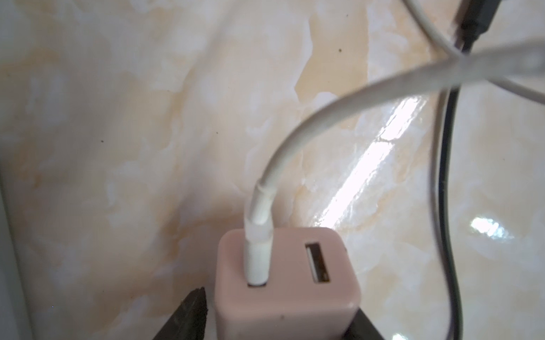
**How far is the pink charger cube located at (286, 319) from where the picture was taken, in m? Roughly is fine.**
Approx. 0.06 meters.

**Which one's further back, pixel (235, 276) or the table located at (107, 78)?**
The table located at (107, 78).

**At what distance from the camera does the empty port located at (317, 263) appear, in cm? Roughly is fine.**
Approx. 7 centimeters.

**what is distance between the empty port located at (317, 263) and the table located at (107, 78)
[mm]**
Approx. 96 millimeters.

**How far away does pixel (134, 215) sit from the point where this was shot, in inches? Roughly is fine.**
Approx. 4 inches.

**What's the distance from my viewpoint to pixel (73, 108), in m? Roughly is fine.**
Approx. 0.09 meters.

